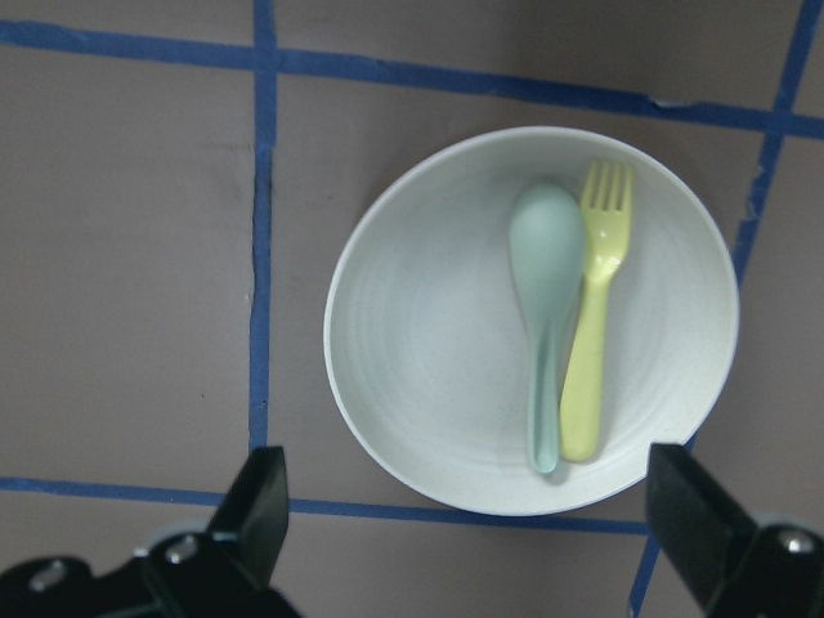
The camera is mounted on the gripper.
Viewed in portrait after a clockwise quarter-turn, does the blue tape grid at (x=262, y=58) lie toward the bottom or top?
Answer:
Top
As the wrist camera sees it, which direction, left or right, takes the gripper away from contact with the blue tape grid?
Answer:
Right
